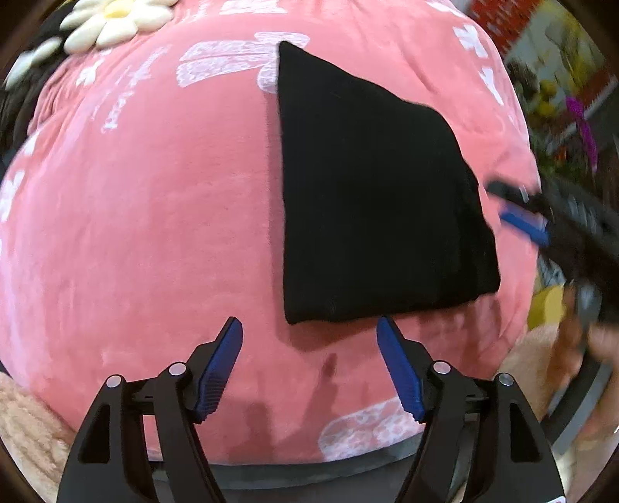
Q: For this photo, is the point at (250, 451) or the point at (499, 349) closer to the camera?
A: the point at (250, 451)
Q: Estimate how far from the lens the point at (167, 221) is. Give it in centimeters. No need to be exact. Say it as you would aloud.
A: seventeen centimetres
Q: The point at (498, 364) is how far from the camera in centimeters? No need to be exact. Say it as you would aloud.
A: twenty centimetres
Q: what is distance of the point at (207, 252) to the camera
Give it in centimeters. No need to be exact. Say it as you would aloud.
A: seventeen centimetres
Q: distance from camera to the point at (339, 357) in centimeters? No need to be exact. Say it as you would aloud.
A: eighteen centimetres
Q: Camera-to-point at (260, 351) range in centimeters? No need to be exact. Say it as you would aloud.
A: sixteen centimetres
